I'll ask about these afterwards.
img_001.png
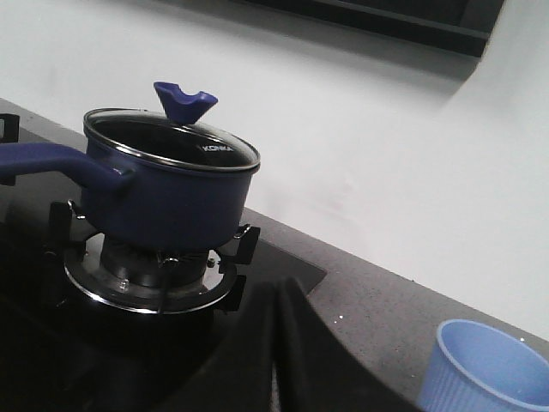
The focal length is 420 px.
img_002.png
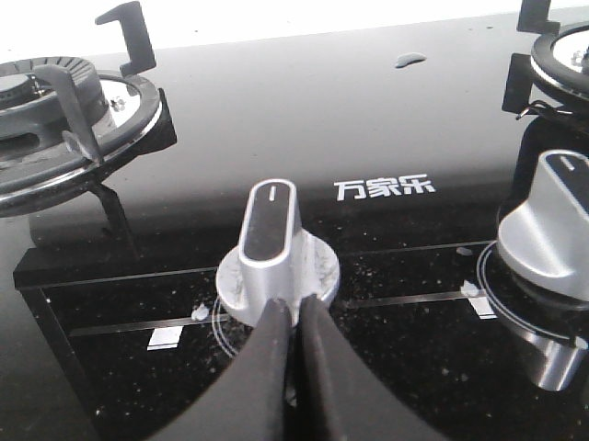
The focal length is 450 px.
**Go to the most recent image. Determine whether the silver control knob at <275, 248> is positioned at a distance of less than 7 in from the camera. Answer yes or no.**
Yes.

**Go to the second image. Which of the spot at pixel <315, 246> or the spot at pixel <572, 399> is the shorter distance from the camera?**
spot at pixel <572, 399>

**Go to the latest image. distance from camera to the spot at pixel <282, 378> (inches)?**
3.1

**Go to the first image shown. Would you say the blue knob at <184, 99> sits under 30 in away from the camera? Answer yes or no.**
Yes.

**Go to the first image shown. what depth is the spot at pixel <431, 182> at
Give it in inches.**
22.7

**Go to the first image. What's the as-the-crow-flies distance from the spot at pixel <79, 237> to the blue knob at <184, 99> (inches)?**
7.2

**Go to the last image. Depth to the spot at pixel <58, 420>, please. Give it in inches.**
5.8

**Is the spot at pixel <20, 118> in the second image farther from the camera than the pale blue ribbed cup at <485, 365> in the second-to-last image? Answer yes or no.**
No.

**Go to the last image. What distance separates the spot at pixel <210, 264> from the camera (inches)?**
7.8

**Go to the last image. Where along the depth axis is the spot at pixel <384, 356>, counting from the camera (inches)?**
6.0

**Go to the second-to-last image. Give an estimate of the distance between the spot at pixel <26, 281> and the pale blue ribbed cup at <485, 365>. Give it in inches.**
15.5

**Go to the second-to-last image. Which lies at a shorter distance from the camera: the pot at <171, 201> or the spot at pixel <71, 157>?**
spot at pixel <71, 157>

